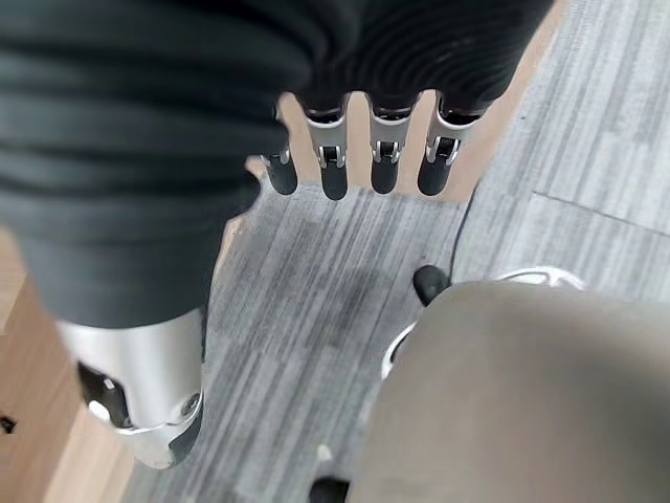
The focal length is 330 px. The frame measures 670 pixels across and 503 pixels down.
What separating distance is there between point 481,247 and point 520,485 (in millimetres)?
561

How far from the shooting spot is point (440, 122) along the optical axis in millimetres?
122

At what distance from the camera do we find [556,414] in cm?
12.4

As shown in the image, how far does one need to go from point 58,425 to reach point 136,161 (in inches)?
31.19

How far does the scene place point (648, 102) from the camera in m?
0.608

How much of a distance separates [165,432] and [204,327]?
0.027m

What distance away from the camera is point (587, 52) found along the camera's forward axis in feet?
2.095

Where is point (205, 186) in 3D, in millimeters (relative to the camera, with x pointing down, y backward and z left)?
(-14, -57, 19)

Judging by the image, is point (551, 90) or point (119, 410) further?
point (551, 90)

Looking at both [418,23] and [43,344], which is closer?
[418,23]

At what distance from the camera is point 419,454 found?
0.153m

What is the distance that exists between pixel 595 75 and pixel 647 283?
0.403 m

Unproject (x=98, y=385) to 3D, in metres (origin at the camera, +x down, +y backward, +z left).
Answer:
(0.024, -0.067, 0.044)

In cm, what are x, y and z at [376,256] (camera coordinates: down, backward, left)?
(-2.2, -63.8, -11.4)

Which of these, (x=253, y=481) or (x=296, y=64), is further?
(x=253, y=481)

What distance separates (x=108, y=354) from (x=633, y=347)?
18.0cm

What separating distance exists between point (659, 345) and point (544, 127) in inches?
25.71

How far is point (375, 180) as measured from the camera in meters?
0.189

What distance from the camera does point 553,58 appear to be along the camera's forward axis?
647 mm

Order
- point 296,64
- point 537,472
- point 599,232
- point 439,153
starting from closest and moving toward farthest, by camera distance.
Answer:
1. point 296,64
2. point 537,472
3. point 439,153
4. point 599,232

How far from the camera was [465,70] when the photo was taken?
0.250 feet

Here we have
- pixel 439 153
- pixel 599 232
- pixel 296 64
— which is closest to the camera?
pixel 296 64

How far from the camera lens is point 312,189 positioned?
2.211 feet
